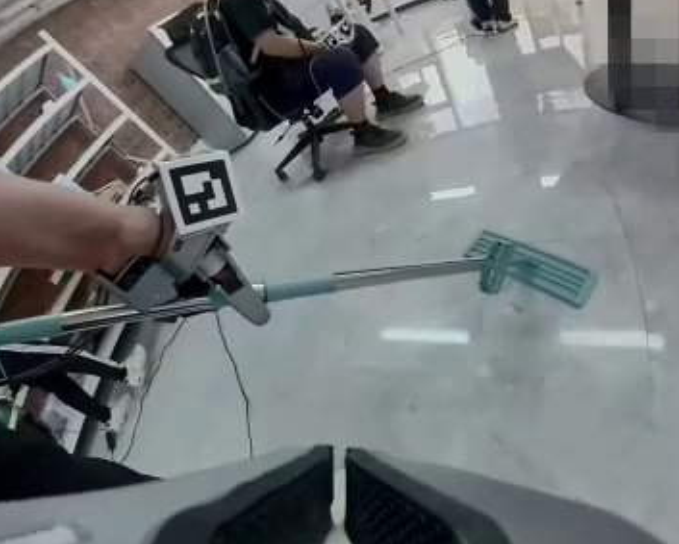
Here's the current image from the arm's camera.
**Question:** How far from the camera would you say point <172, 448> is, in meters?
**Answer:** 0.963

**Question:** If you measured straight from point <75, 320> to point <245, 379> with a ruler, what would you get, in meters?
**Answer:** 0.827

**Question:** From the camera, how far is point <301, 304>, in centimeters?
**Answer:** 104.1

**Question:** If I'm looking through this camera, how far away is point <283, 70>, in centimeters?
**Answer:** 102.4

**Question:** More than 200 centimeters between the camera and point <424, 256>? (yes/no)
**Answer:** No.

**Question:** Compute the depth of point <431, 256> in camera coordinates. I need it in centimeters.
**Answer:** 86.2

